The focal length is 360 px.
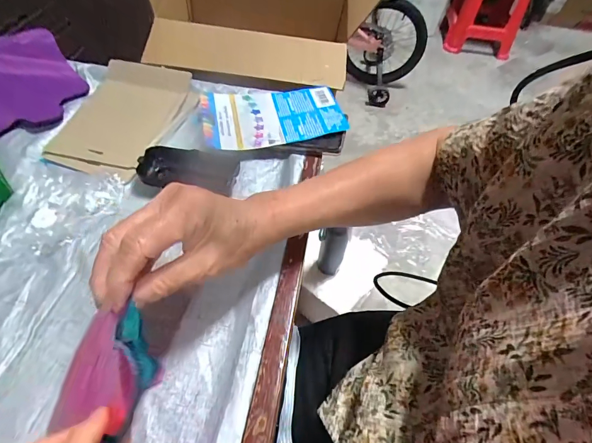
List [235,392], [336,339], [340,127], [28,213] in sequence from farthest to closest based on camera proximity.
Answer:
[336,339] → [340,127] → [28,213] → [235,392]

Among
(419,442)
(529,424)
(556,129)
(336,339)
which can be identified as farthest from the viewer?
(336,339)

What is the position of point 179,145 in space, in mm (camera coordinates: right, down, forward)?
(-138, -90, 429)

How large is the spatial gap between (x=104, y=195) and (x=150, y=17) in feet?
2.634

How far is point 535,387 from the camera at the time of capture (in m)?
0.207

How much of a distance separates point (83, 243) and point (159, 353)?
15.0 cm

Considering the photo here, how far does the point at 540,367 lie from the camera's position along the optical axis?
8.09 inches

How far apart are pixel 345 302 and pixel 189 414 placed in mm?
715

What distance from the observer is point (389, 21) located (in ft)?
5.863

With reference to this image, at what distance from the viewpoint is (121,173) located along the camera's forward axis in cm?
43.5

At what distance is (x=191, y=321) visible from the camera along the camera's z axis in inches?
12.94

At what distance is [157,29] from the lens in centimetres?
100.0

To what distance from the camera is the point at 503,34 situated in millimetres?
2351

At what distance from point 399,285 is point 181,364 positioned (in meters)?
0.980

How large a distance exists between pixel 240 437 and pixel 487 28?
2800 mm

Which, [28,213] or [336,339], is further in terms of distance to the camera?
[336,339]

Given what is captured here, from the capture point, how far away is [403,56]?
6.367 feet

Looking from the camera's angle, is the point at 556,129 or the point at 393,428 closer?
the point at 556,129

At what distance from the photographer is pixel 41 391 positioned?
289 mm

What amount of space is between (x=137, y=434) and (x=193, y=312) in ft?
0.331

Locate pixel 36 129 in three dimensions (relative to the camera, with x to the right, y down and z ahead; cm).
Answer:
(-33.5, -11.9, 46.8)

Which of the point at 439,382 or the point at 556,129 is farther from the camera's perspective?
the point at 439,382

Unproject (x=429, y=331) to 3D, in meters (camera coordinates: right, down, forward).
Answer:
(0.140, 0.116, 0.382)
